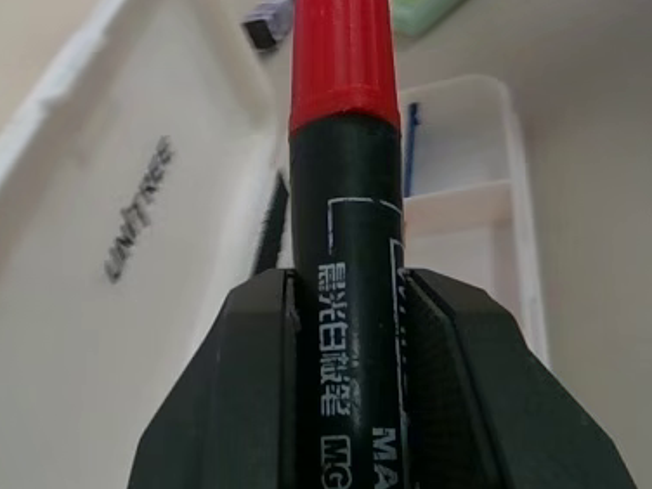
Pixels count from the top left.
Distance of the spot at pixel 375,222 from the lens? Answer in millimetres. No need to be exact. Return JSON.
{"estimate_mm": 95}
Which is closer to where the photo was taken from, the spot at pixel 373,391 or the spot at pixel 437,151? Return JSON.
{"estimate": "spot at pixel 373,391"}
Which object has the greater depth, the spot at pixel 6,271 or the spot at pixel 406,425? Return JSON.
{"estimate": "spot at pixel 6,271"}
